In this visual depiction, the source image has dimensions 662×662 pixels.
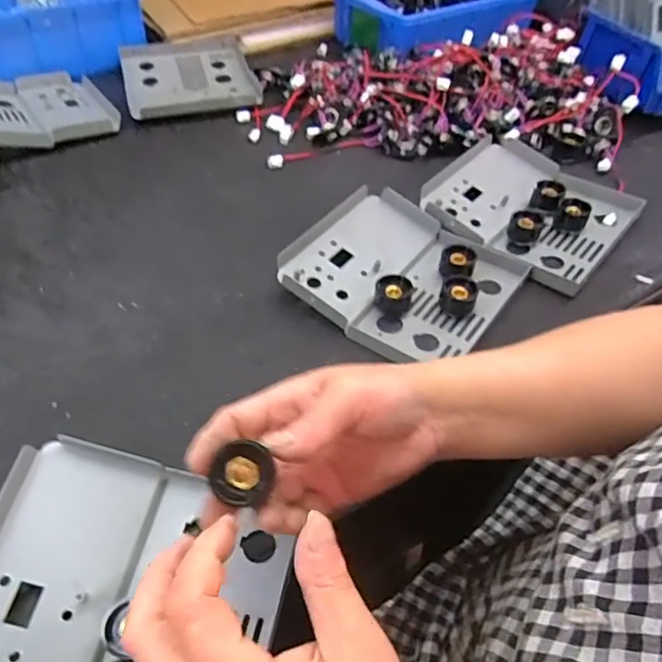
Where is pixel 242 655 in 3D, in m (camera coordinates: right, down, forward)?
(-0.030, 0.110, 0.179)

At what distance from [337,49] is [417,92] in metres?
0.255

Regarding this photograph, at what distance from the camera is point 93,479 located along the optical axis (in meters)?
0.334

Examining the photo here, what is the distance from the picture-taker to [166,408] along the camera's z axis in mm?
406

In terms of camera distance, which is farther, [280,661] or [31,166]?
[31,166]

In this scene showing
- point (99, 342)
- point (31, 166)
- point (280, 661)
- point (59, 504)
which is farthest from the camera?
point (31, 166)

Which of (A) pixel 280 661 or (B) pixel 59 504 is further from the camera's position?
(B) pixel 59 504

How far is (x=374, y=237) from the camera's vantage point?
20.69 inches

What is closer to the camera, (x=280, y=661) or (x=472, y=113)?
(x=280, y=661)

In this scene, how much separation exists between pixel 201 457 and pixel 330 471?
0.072 m

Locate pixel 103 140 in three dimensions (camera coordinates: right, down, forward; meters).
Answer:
(-0.257, -0.211, 0.665)

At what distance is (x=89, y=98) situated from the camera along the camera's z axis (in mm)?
722

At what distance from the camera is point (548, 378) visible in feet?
1.033

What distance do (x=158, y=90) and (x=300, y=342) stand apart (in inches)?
18.80

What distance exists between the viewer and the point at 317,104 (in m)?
0.689

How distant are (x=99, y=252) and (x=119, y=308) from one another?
0.260ft

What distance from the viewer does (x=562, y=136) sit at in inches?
26.97

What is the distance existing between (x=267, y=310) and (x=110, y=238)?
178mm

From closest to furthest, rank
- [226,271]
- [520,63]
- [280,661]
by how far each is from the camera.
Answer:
[280,661] < [226,271] < [520,63]

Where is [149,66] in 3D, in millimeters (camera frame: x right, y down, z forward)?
(-238, -340, 781)

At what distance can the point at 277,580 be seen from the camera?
12.64 inches

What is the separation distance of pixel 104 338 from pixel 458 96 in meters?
0.474

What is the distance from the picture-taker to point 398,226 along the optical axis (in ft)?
1.782
